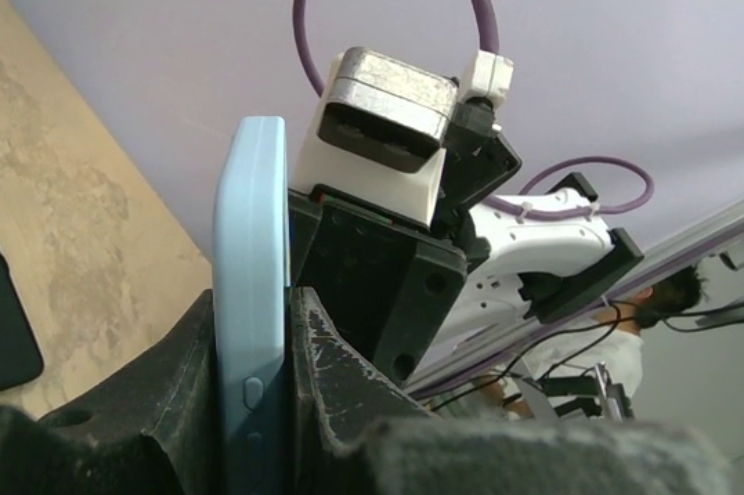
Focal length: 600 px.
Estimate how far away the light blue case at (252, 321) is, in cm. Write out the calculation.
Real size ≈ 1.2 cm
Edge pixels: (215, 321), (285, 321)
Apparent size = 285 - 215 = 70 px
Distance = focal length × real size / apparent size = 600 × 1.2 / 70 = 10.3 cm
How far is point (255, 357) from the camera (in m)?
0.101
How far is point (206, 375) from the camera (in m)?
0.092
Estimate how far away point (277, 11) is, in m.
0.743
